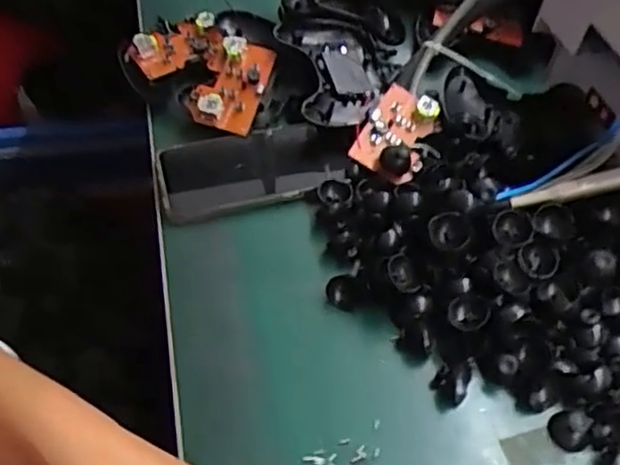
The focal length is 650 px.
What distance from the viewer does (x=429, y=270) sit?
472 millimetres

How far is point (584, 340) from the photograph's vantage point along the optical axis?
1.462ft

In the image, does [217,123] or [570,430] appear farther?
[217,123]

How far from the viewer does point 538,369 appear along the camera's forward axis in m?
0.43

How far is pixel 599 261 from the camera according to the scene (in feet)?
1.44

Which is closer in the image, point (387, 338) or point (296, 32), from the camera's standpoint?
point (387, 338)

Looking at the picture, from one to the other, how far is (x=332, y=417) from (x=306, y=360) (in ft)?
0.16

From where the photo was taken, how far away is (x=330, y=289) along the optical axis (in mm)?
481

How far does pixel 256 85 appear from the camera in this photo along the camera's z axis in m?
0.58

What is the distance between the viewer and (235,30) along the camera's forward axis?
1.982 ft

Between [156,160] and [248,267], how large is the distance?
13.3 centimetres

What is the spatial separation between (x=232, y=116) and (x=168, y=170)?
0.08 meters

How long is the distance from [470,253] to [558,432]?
0.438 feet

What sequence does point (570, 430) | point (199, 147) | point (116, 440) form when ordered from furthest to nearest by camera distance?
point (199, 147)
point (570, 430)
point (116, 440)

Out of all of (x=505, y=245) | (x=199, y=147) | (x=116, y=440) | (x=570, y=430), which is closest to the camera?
(x=116, y=440)

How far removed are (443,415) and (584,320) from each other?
0.12m

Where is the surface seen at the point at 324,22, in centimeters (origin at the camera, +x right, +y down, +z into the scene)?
(1.4, -20.3, 62.7)

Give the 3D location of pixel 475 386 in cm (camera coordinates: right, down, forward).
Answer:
(11.5, 10.7, 45.1)

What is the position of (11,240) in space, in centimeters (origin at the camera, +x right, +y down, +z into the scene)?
(-49.8, 1.4, 107.8)

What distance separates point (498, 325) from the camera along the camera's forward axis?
1.452 ft

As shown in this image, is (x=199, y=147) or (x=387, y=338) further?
(x=199, y=147)

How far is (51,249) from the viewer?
107.6cm

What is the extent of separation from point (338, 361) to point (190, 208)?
0.561 ft
